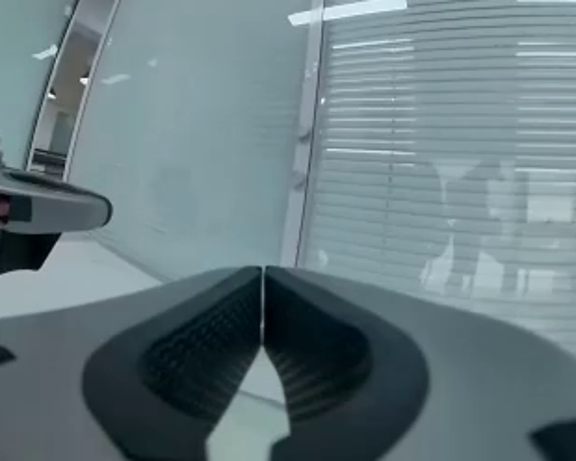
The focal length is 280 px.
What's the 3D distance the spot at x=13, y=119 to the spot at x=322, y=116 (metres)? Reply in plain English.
The distance from the spot at x=13, y=119 to the spot at x=322, y=116 is 2.036 metres.
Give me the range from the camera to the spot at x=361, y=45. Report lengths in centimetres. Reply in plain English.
From where the picture was taken, the spot at x=361, y=45 is about 48.7 centimetres away.
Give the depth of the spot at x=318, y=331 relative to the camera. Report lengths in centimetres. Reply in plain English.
The distance from the camera to the spot at x=318, y=331 is 8.5 centimetres.
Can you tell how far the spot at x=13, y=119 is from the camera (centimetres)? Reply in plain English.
Along the camera's viewing axis, the spot at x=13, y=119 is 125.9 centimetres out.
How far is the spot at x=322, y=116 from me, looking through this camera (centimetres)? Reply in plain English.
The distance between the lens and the spot at x=322, y=116 is 53.8 centimetres.
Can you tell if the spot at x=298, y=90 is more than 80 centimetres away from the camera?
No
